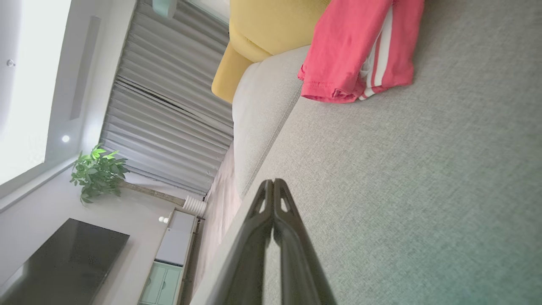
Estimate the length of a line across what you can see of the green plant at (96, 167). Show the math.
Physical size ~ 67.9 cm
Opposite edges: (92, 149), (104, 194)
Apparent size = sqrt((104 - 92)**2 + (194 - 149)**2) = 47 px
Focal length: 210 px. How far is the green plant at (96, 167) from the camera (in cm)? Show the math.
Distance from the camera = focal length * physical size / apparent size = 210 * 67.9 / 47 = 303.4 cm
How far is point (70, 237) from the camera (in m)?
2.220
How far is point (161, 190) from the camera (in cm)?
369.2
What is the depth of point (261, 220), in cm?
7.8
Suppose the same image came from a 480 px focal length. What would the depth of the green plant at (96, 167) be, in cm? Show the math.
Distance from the camera = focal length * physical size / apparent size = 480 * 67.9 / 47 = 693.4 cm
